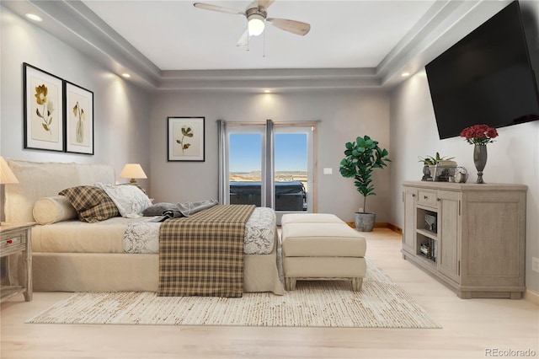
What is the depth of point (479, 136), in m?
2.822
